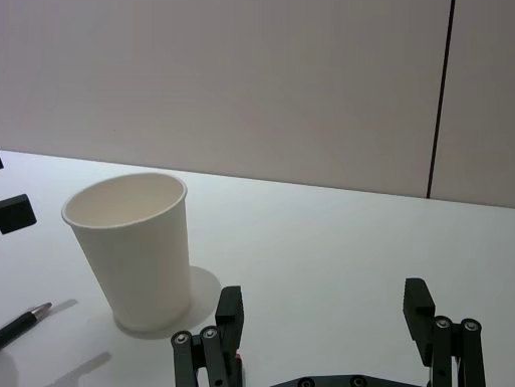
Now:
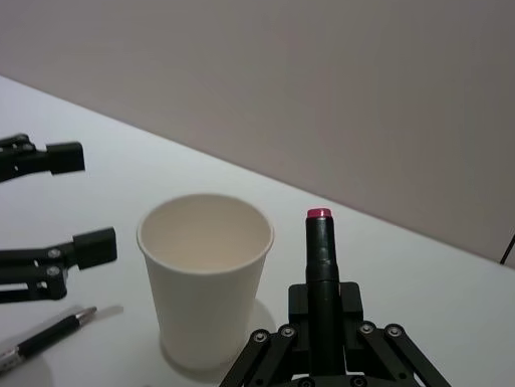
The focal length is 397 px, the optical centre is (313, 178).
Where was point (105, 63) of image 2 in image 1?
[36, 105]
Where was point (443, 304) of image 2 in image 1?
[375, 239]
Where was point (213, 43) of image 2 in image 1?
[129, 63]
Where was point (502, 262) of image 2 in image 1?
[428, 197]
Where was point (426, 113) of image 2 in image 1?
[325, 79]
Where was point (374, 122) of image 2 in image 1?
[285, 98]
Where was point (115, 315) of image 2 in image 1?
[71, 306]
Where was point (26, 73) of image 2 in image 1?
out of view
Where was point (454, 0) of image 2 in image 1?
out of view
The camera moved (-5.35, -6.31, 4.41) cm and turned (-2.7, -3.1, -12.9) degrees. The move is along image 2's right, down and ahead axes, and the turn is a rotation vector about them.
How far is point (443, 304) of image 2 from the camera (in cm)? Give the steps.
In image 1: (375, 239)
Lens distortion: small
Without the rotation = (375, 239) rotated by (2.7, 3.1, 12.9) degrees = (383, 235)
Parallax in y = 235 − 304 = -69 px
Pixels from centre = 235 − 178 = 57 px
Depth = (focal length × move down − pixels from centre × move ahead) / parallax = (397 × (-6.31) − 57 × 4.41) / (-69) = (-2505.07 − 251.37) / (-69) = -2756.44 / (-69) = 39.9 cm
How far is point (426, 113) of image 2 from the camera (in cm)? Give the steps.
In image 1: (325, 79)
Lens distortion: small
Without the rotation = (325, 79) rotated by (2.7, 3.1, 12.9) degrees = (371, 66)
Parallax in x = 371 − 426 = -55 px
Pixels from centre = 371 − 313 = 58 px
Depth = (focal length × move right − pixels from centre × move ahead) / parallax = (397 × (-5.35) − 58 × 4.41) / (-55) = (-2123.95 − 255.78) / (-55) = -2379.73 / (-55) = 43.3 cm
